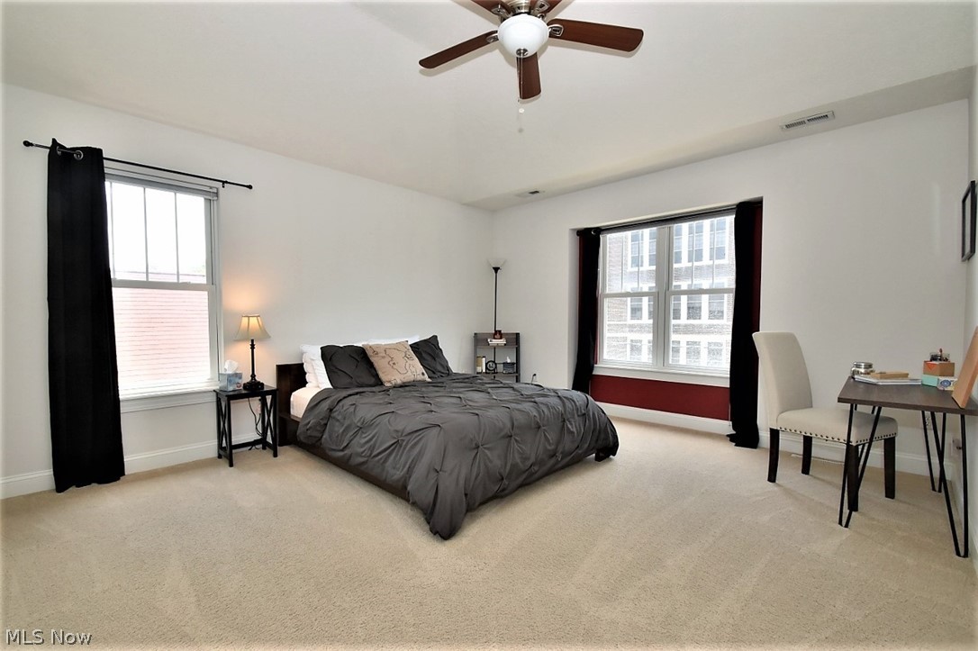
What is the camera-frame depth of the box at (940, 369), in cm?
243.0
